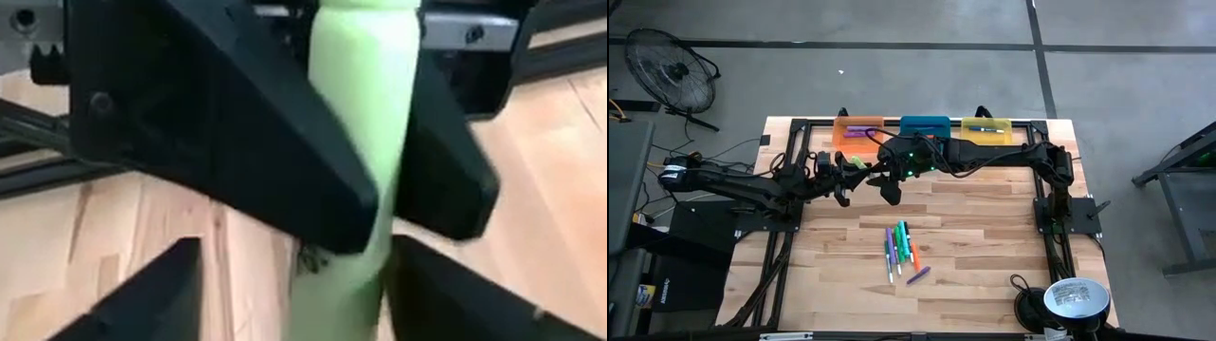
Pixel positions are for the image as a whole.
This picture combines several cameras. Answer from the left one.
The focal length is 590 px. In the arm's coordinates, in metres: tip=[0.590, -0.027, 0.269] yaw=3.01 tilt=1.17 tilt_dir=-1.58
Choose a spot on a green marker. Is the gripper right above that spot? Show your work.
Green marker: pixel (373, 87)
Spot straight below the gripper: (299, 259)
Offset right in the picture ≈ 0.018 m
Offset up in the picture ≈ 0.003 m
Picture right, in the arm's axes = (cos(yaw), sin(yaw)) = (cos(3.01), sin(3.01)) = (-0.991, 0.131)
Picture up, in the arm's axes = (-sin(yaw), cos(yaw)) = (-0.131, -0.991)
Move = offset right × picture right + offset up × picture up = 0.018 × (-0.991, 0.131) + 0.003 × (-0.131, -0.991) = (-0.018, -0.001) m
New position = tip + move = (0.590, -0.027) + (-0.018, -0.001) = (0.572, -0.028) m
Distance to move = √((-0.018)² + (-0.001)²) = 0.018 m
Lined up (within 0.02 m)? 0.018 < 0.02, so yes
